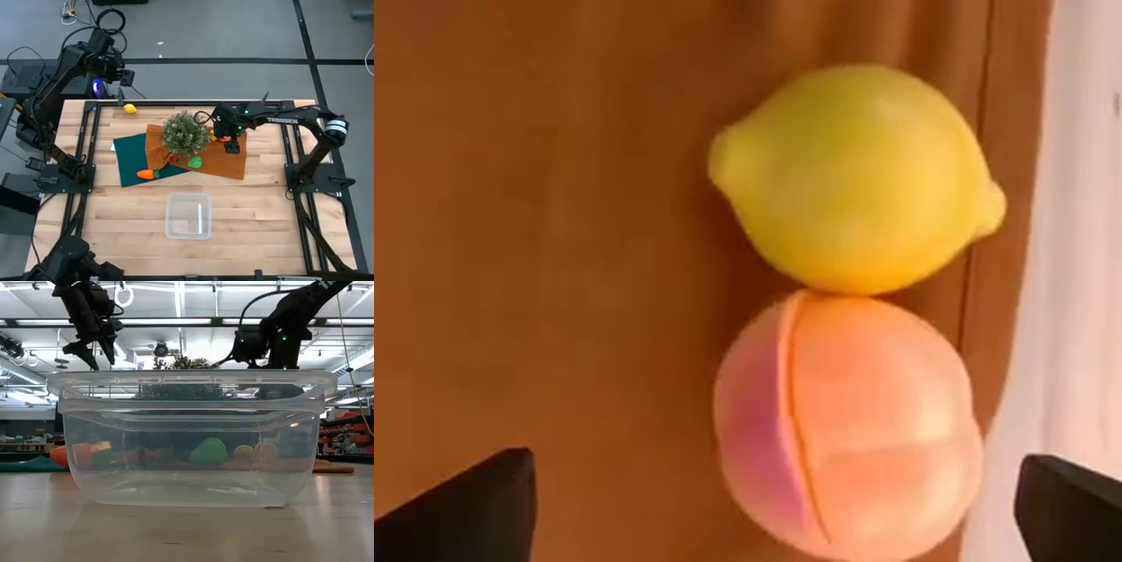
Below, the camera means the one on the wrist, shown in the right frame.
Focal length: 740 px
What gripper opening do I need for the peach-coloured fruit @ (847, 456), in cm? 5 centimetres
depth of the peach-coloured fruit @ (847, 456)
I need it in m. 0.13 metres
